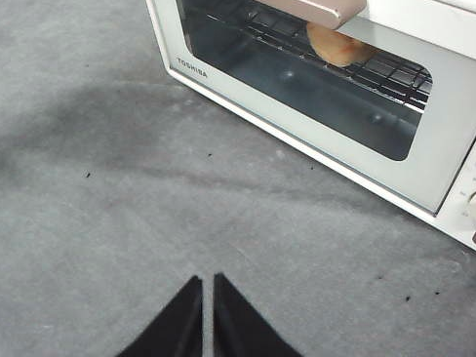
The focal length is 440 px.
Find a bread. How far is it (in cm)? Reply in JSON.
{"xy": [339, 49], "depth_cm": 32.3}
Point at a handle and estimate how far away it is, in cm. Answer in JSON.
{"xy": [318, 2], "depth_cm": 23.9}
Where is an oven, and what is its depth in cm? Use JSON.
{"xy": [376, 77], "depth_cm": 40.7}
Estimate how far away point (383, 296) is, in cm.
33.3
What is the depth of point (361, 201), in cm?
38.2
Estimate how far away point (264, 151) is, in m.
0.430
